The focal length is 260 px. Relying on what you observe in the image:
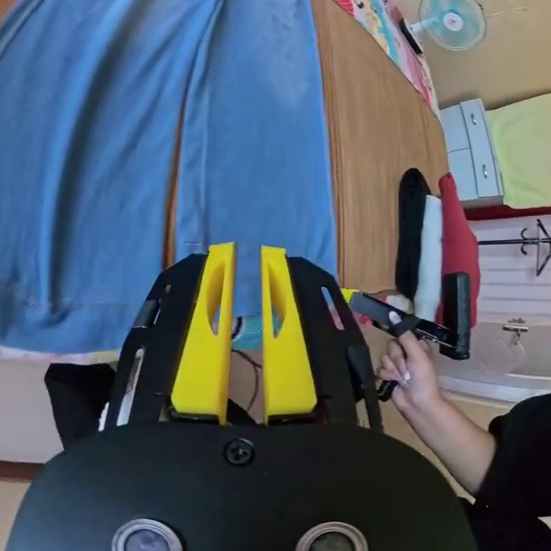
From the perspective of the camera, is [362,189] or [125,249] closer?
[125,249]

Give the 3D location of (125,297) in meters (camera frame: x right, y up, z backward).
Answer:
(-0.129, -0.021, -0.198)

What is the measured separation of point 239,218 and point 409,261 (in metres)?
0.46

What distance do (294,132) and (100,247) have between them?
289 mm

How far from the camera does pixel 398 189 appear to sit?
1.880ft

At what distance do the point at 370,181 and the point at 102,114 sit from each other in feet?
1.52

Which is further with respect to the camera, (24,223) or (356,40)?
(356,40)

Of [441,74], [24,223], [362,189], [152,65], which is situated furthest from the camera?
[441,74]

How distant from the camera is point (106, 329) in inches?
7.41

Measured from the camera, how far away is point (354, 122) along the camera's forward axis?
44.2 centimetres

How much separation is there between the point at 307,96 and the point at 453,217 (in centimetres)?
47.1

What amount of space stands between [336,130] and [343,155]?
0.150ft

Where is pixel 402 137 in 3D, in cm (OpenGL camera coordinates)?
(37.4, 38.3, -61.9)

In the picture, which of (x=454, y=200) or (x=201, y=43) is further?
(x=454, y=200)

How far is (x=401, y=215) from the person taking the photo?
0.57 meters

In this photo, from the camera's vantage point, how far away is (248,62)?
27.1 cm

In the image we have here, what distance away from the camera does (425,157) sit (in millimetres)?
755

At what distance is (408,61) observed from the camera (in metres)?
0.79

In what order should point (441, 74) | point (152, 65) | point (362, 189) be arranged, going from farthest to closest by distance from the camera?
point (441, 74)
point (362, 189)
point (152, 65)

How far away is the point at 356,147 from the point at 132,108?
0.40 m

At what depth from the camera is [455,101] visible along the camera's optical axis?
5.190 feet

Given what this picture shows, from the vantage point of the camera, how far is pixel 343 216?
40.7 centimetres

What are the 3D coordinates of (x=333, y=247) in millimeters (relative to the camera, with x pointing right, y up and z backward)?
(90, 41, -387)
